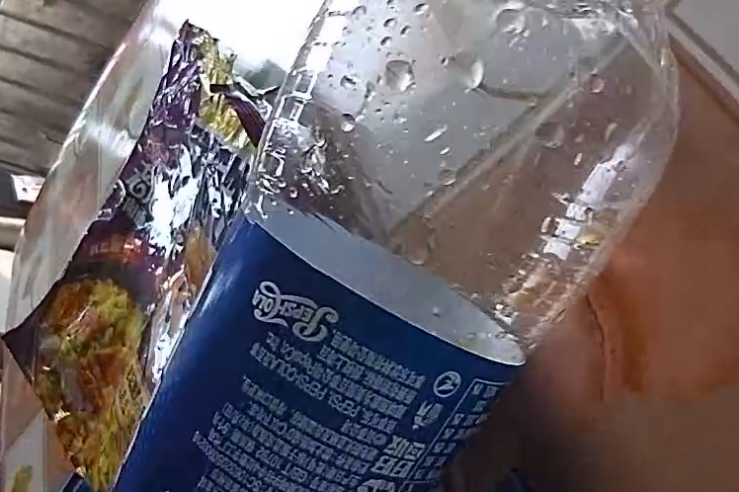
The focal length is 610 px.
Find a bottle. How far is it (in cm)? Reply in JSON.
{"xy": [470, 127], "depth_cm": 8.4}
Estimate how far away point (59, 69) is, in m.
2.316
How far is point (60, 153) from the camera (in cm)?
53.3
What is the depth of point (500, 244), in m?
0.086
